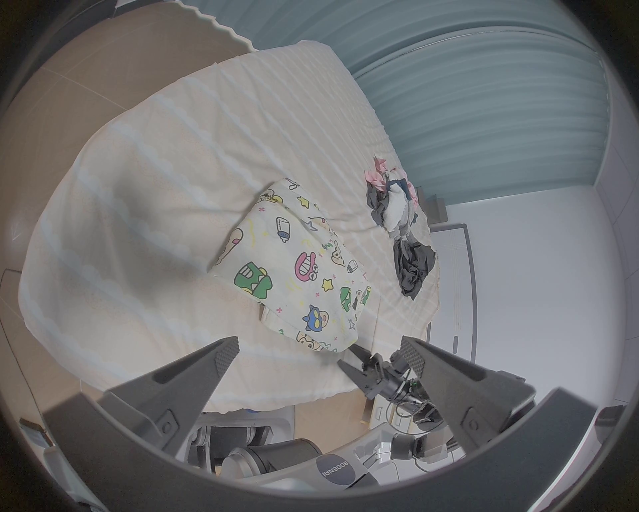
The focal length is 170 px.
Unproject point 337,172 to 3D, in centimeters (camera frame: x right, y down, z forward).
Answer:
(5.1, -23.0, 44.7)

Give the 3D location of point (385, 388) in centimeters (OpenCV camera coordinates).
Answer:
(12.1, 24.0, 25.6)

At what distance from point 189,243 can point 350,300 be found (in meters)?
0.29

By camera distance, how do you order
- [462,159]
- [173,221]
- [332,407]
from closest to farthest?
[173,221] < [332,407] < [462,159]

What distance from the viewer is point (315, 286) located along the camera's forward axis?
10.60 inches

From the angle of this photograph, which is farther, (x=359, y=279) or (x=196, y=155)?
(x=359, y=279)

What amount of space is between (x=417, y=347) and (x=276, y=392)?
26.9 cm

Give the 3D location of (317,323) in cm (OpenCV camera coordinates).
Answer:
(-0.4, 11.0, 27.1)

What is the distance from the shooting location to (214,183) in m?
0.21

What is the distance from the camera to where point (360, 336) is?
0.45m

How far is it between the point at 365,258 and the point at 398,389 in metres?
0.35

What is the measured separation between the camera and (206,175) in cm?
19.9

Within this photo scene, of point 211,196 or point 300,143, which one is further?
point 300,143

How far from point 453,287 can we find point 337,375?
1.60 metres

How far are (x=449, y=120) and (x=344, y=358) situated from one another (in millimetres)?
1717

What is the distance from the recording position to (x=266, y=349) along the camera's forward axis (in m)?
0.23

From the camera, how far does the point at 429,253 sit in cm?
76.8

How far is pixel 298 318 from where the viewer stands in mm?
251

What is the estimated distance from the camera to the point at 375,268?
0.56 meters

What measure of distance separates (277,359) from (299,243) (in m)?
0.18

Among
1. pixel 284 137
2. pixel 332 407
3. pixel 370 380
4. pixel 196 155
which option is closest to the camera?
pixel 196 155

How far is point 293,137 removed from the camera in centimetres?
33.4

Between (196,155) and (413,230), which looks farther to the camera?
(413,230)
